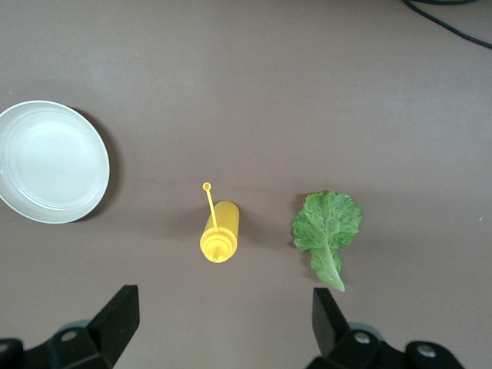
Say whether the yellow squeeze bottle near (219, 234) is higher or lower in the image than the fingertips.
higher
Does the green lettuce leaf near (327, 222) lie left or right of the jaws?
right
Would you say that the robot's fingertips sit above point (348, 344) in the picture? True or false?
true
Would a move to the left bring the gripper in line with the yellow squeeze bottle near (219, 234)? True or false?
true
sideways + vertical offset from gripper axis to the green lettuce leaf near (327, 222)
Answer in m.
0.148 right, 0.041 down
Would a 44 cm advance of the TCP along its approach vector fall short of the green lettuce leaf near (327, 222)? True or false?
false
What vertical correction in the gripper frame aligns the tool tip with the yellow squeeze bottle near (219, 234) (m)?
0.025 down
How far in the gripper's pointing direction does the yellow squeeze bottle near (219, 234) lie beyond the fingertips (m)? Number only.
0.210
